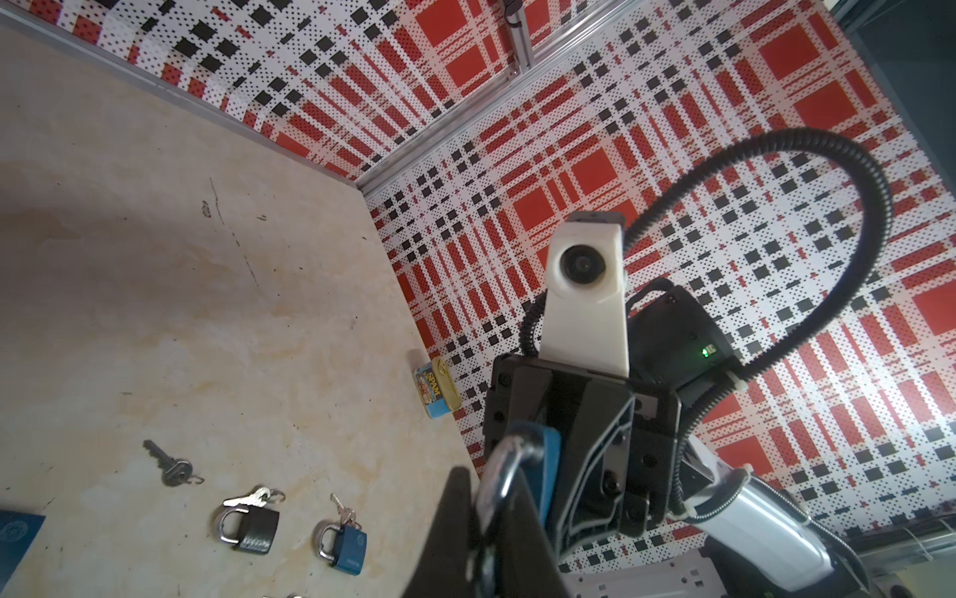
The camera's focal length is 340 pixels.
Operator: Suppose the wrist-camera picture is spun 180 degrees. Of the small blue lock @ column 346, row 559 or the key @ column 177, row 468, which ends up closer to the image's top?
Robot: the small blue lock
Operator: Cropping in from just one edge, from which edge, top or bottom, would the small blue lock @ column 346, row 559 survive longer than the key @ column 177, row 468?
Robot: top
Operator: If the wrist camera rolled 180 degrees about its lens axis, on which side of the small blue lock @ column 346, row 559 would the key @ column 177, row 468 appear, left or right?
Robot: right
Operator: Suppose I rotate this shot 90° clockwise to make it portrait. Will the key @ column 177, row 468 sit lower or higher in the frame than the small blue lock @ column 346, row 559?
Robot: higher
